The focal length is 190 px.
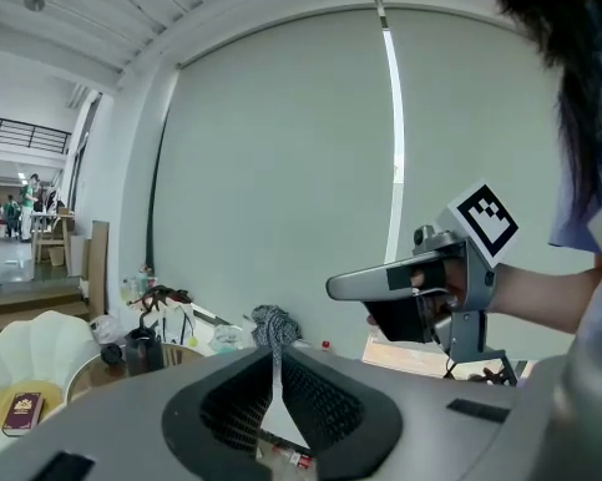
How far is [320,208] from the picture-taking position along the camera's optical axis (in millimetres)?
812

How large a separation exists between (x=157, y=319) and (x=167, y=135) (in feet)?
4.796

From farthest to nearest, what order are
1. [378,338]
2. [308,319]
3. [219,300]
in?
[219,300], [308,319], [378,338]

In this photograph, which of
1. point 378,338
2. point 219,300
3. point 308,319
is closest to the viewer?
point 378,338

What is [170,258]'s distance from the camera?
119.1 cm

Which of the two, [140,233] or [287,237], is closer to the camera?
[287,237]

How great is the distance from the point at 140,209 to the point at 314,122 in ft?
4.766

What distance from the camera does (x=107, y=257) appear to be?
1.164 m

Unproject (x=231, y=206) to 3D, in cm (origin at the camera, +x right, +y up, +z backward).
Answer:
(-38.0, 19.3, -98.3)

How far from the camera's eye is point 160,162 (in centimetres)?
126.8

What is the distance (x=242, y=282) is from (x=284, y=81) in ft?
3.727

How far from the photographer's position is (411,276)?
0.162 meters

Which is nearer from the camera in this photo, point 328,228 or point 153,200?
point 328,228

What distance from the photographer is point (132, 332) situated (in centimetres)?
45.3

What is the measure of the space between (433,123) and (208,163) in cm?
119.4

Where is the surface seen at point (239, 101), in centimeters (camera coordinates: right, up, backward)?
(-34.9, 86.2, -97.8)

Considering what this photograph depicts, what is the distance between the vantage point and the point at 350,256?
76.8 cm

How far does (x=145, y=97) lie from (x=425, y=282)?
81.11 inches

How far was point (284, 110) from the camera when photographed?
87.6 centimetres

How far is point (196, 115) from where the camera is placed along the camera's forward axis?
1119mm

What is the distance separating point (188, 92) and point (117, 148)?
2.753 feet

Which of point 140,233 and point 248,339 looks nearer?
point 248,339

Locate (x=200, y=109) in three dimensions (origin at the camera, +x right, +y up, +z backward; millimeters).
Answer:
(-705, 981, -1108)
